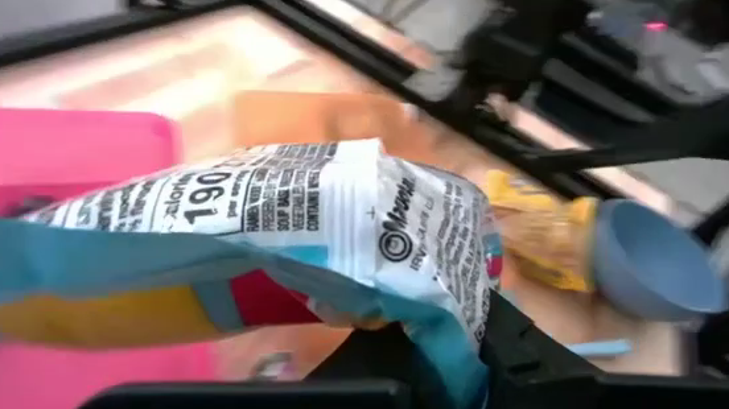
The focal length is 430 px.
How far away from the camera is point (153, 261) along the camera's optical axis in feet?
0.21

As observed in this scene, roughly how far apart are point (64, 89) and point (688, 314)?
0.66 metres

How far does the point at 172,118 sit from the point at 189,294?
17.02 inches

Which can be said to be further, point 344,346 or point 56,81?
point 56,81

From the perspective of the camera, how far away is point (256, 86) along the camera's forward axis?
0.53 meters

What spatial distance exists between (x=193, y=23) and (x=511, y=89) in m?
0.43

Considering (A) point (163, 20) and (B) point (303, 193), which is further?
(A) point (163, 20)

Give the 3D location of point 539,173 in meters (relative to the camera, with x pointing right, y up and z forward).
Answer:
(0.246, 0.044, 0.589)

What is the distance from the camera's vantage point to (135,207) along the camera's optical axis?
2.48 inches

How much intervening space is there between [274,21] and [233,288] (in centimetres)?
66.5

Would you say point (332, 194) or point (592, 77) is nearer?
point (332, 194)

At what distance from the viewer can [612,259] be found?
42.9 cm

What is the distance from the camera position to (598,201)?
0.58 meters

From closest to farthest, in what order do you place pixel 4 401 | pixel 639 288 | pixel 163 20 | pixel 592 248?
pixel 4 401
pixel 639 288
pixel 592 248
pixel 163 20

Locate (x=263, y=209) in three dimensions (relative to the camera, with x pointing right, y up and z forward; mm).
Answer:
(-14, -1, 61)

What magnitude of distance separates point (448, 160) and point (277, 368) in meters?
0.36

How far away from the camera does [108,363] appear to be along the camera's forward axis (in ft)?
0.92

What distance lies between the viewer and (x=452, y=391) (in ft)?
0.20

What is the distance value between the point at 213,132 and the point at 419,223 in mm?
432

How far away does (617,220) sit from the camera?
49.7 centimetres

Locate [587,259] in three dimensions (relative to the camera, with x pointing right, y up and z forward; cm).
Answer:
(24.5, -6.0, 45.6)

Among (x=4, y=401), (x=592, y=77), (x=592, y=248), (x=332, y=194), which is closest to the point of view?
(x=332, y=194)

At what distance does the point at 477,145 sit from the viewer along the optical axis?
603 mm
